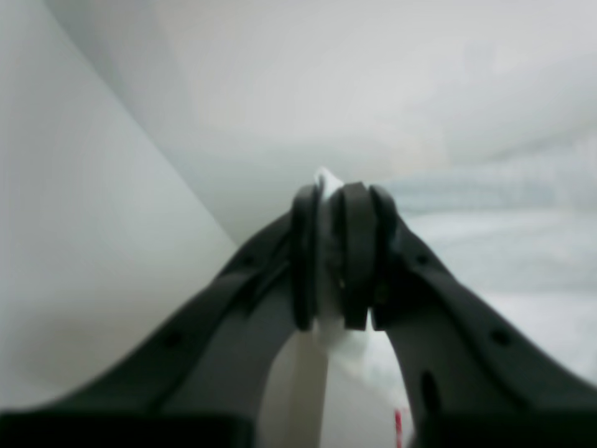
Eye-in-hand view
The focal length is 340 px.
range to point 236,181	55.5 centimeters
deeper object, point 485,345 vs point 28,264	point 28,264
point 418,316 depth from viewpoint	7.6 centimeters
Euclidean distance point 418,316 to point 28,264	44.9 centimeters
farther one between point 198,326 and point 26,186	point 26,186
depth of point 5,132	39.6 centimeters
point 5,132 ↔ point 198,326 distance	45.4 centimeters
